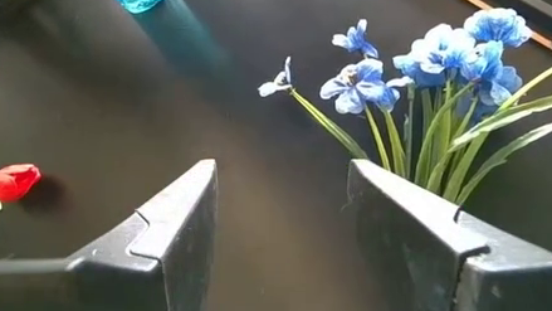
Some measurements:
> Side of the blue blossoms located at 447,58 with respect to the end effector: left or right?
Right
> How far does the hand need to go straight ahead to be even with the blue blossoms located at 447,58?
~121 mm
